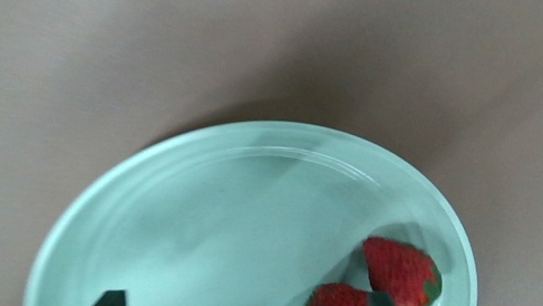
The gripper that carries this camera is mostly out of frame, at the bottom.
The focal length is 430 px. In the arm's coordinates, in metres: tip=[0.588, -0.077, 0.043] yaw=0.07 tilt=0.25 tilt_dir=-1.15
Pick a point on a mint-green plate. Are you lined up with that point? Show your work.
Mint-green plate: at (219, 227)
Spot straight below the gripper: (245, 247)
Offset right in the image ≈ -0.011 m
Offset up in the image ≈ 0.012 m
Image right, in the arm's axes = (cos(yaw), sin(yaw)) = (cos(0.07), sin(0.07)) = (0.998, 0.070)
Image up, in the arm's axes = (-sin(yaw), cos(yaw)) = (-0.070, 0.998)
Move = offset right × image right + offset up × image up = -0.011 × (0.998, 0.070) + 0.012 × (-0.070, 0.998) = (-0.012, 0.011) m
Goal = tip + move = (0.588, -0.077) + (-0.012, 0.011) = (0.576, -0.066) m
Length of the move = √((-0.012)² + 0.011²) = 0.016 m
Lined up (within 0.02 m)? 0.016 < 0.02, so yes
